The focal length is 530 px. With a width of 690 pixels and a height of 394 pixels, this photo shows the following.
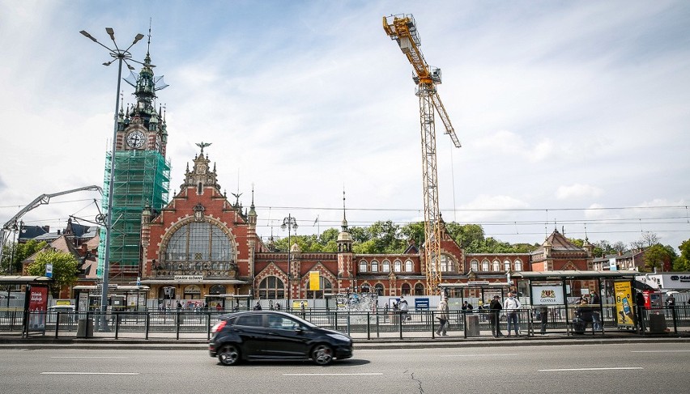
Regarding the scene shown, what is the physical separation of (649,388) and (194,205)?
56.0m

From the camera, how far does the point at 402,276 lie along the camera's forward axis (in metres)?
64.4

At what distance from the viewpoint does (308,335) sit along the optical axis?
15.1 meters

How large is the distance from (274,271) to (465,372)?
1939 inches

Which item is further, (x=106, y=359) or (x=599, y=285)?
(x=599, y=285)

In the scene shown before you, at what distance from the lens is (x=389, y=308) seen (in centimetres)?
3534

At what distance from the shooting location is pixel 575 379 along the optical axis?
1190cm

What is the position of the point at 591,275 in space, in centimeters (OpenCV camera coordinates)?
(1120, 357, 2388)

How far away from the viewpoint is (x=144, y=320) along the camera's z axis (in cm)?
2447

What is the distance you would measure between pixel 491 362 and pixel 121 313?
1635 cm

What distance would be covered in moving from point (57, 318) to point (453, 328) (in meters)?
17.9

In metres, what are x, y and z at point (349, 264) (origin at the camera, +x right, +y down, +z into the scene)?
(0.53, 8.05, 62.16)

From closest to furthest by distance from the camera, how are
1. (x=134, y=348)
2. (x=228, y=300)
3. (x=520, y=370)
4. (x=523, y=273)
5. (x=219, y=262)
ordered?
(x=520, y=370) < (x=134, y=348) < (x=523, y=273) < (x=228, y=300) < (x=219, y=262)

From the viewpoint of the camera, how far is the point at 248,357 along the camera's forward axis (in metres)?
15.2

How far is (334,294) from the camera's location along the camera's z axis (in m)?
57.9

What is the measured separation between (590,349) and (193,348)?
1469 centimetres

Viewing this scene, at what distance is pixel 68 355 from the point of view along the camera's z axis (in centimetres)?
1755

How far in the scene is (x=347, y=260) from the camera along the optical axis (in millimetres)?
62188

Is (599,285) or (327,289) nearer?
(599,285)

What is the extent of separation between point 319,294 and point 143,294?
75.5 ft

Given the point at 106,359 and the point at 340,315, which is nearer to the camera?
the point at 106,359

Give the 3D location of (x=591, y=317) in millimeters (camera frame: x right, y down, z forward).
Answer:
(10588, 5181, 22562)

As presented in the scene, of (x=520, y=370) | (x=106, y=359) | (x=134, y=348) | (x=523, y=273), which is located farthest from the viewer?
(x=523, y=273)
